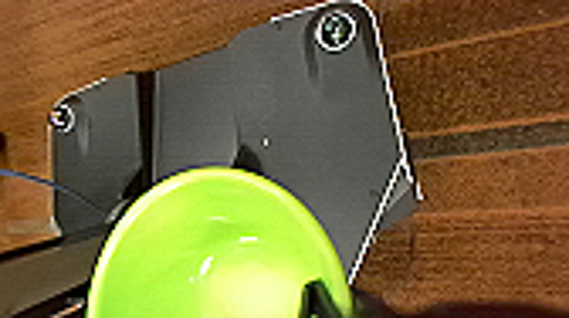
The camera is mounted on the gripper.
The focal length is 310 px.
more remote of the yellow-green bowl seen at <221, 248> and point <489, 150>: point <489, 150>
point <204, 76> distance from viewpoint (millimetres): 547
straight-line distance point <204, 76> to point <303, 228> (millimetres): 466
